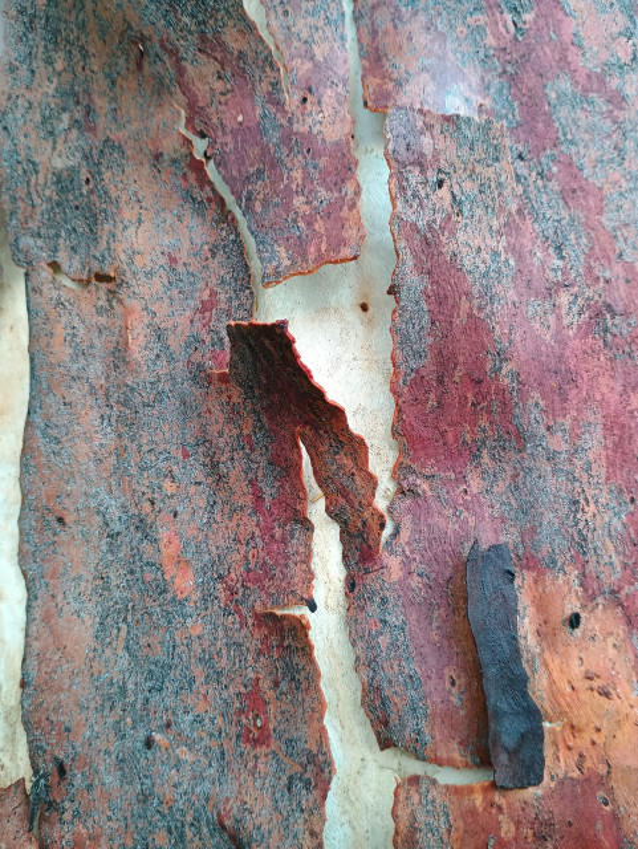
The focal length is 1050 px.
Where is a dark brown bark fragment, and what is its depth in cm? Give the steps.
Location: (313, 429)
Endpoints: (247, 325), (377, 556)
Size in pixels = √((377 − 247)² + (556 − 325)²) = 265 px
True size ≈ 8.0 cm
Distance = focal length × true size ÷ size in pixels = 1050 × 8.0 ÷ 265 = 31.7 cm
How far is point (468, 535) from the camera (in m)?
0.319
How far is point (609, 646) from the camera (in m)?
0.316
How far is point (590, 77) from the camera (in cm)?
34.3
